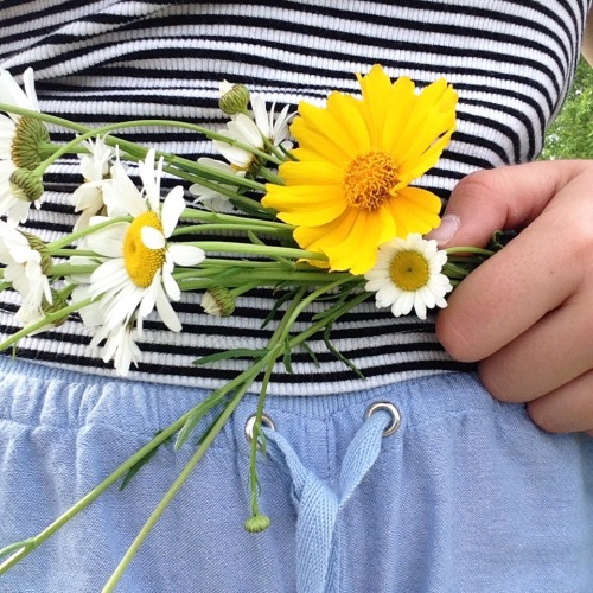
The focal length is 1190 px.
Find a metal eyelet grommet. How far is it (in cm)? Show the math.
Pixel: (390, 410)
Edge pixels: (372, 403), (399, 427)
Span in pixels = √((399 - 372)² + (427 - 403)²) = 36 px
Actual span ≈ 1.1 cm
Depth = focal length · actual span / span in pixels = 1190 · 1.1 / 36 = 36.4 cm
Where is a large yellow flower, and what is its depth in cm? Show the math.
Pixel: (363, 167)
Edge pixels: (306, 248), (439, 80)
Span in pixels = √((439 - 306)² + (248 - 80)²) = 214 px
Actual span ≈ 5.8 cm
Depth = focal length · actual span / span in pixels = 1190 · 5.8 / 214 = 32.3 cm
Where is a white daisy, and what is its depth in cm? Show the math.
Pixel: (139, 250)
Edge pixels: (139, 331), (151, 151)
Span in pixels = √((151 - 139)² + (331 - 151)²) = 180 px
Actual span ≈ 4.5 cm
Depth = focal length · actual span / span in pixels = 1190 · 4.5 / 180 = 29.8 cm
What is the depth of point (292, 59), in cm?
38.9
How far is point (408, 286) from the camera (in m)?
0.333
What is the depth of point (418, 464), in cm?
37.5
